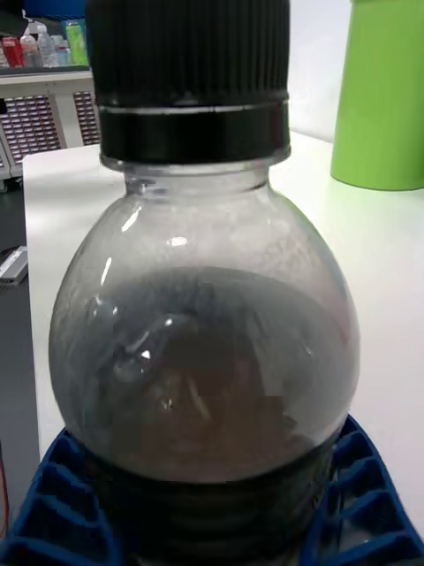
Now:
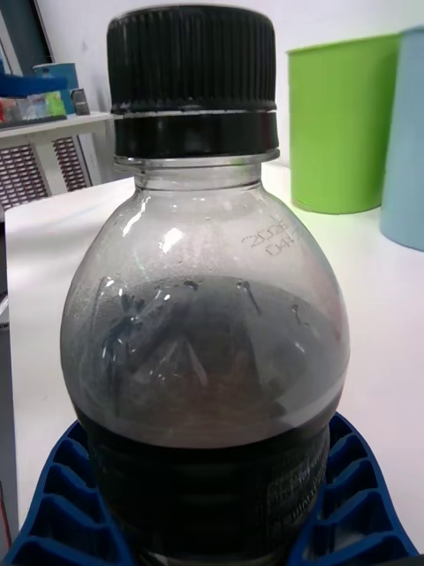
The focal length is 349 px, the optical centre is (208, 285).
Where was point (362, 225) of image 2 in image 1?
[407, 205]
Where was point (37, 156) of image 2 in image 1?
[55, 106]
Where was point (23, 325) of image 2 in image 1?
[43, 273]
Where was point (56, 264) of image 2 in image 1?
[78, 214]
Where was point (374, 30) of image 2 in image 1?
out of view
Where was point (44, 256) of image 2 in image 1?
[64, 204]
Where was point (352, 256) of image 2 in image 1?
[398, 235]
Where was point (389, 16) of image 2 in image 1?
out of view
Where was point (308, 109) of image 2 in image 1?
[367, 69]
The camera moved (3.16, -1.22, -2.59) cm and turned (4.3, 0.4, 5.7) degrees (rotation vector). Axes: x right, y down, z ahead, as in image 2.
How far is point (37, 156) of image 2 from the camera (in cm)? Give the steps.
Match in image 1: (55, 106)
Lens distortion: small
Corrected for the turn = (55, 106) rotated by (-4.3, -0.4, -5.7) degrees = (42, 153)
Parallax in x = 42 − 37 = 5 px, too small to triangulate
Estimated depth ≈ 153.7 cm
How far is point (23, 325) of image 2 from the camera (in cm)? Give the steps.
Match in image 1: (43, 273)
Lens distortion: small
Corrected for the turn = (43, 273) rotated by (-4.3, -0.4, -5.7) degrees = (41, 316)
Parallax in x = 41 − 23 = 18 px
Pixels from centre = 41 − 208 = -167 px
Depth = (focal length × move right − pixels from centre × move ahead) ÷ parallax = (349 × 3.16 − (-167) × (-2.59)) ÷ 18 = (1102.84 − 432.53) ÷ 18 = 670.31 ÷ 18 = 37.2 cm
